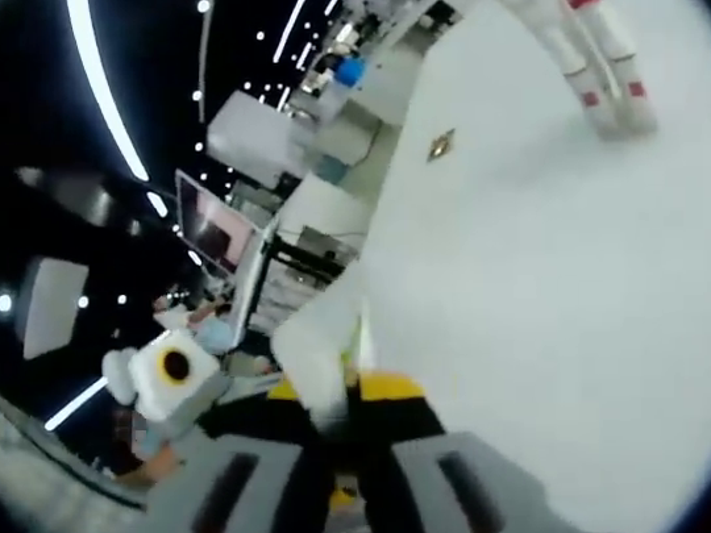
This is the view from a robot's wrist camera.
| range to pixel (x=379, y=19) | 362 cm |
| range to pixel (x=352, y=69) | 236 cm |
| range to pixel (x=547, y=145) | 23 cm |
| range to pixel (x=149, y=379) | 13 cm |
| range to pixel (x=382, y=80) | 225 cm |
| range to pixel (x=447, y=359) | 26 cm |
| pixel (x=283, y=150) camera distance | 416 cm |
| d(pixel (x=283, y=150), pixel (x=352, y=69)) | 215 cm |
